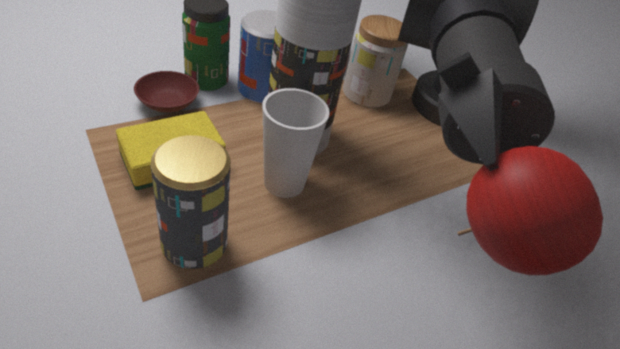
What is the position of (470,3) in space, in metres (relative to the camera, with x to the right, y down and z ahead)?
(0.125, -0.134, 0.359)

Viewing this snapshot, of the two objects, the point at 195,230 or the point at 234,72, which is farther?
the point at 234,72

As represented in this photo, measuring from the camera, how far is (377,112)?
688 mm

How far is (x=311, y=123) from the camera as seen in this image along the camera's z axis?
0.516 meters

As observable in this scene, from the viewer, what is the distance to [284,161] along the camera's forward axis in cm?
49.1

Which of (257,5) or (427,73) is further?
(257,5)

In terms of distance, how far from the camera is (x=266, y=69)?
616 mm

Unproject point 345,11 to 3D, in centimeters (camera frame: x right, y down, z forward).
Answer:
(3.5, -16.4, 46.2)

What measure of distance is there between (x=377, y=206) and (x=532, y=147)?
31.1 cm

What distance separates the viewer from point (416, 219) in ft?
1.794

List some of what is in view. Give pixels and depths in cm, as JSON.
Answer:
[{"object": "can", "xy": [191, 199], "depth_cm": 37.9}, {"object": "bowl", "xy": [166, 91], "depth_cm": 64.1}, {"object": "cup", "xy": [290, 142], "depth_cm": 46.8}, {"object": "jar", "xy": [374, 61], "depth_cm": 63.3}]

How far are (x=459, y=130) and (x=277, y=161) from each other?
0.759ft

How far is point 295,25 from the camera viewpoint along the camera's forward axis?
471 millimetres

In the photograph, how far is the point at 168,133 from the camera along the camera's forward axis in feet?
1.746

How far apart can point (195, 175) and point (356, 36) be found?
0.363 meters

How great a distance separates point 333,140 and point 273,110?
145mm

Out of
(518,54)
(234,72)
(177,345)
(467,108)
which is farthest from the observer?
(234,72)

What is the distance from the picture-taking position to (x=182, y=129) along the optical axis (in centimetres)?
54.1
